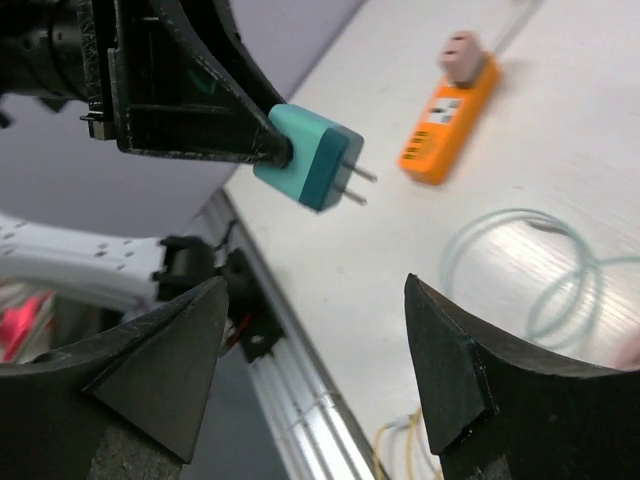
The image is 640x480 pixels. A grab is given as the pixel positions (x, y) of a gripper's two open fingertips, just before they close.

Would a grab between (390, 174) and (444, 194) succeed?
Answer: No

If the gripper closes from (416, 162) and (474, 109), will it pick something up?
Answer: No

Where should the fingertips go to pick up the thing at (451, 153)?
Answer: [[435, 85], [496, 57]]

